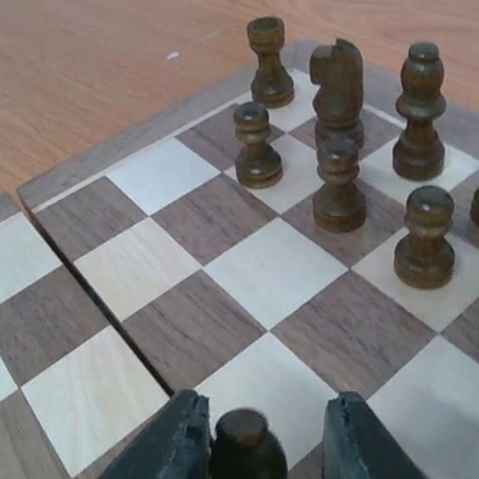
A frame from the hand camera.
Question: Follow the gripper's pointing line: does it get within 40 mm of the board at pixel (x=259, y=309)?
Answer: yes

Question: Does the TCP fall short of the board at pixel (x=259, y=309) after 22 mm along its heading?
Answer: yes

